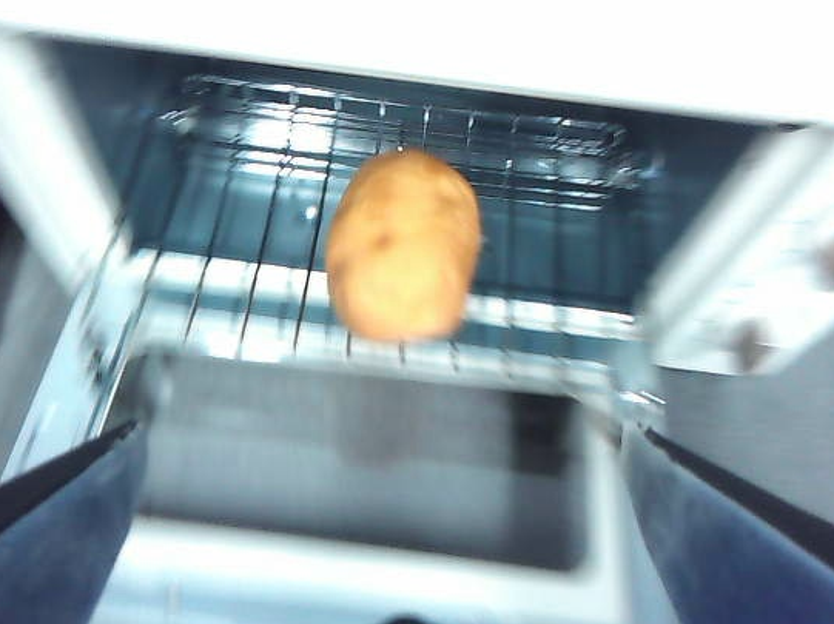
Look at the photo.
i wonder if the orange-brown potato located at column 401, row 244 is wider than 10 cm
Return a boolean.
false
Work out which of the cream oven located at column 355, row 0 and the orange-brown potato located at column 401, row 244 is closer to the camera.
the cream oven
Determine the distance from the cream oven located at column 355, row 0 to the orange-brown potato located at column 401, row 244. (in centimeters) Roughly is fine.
8 cm
